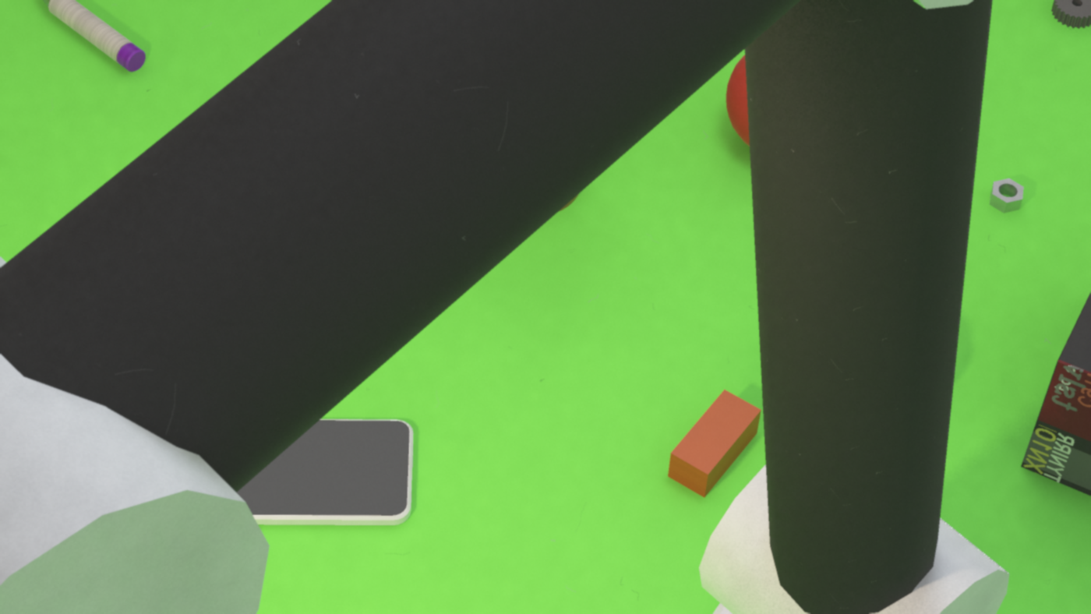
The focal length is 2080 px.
The nearer to the camera, of pixel [155, 129] and the block near [714, 443], is the block near [714, 443].
The distance from the camera to the nut near [1008, 190] is 134.3 centimetres.
The estimated depth of pixel [192, 39] from the camera is 141.9 centimetres.
From pixel [172, 546] to the nut near [1008, 190] it is 97.1 centimetres.
Seen from the camera, pixel [990, 193] lies at a depth of 134.7 centimetres.
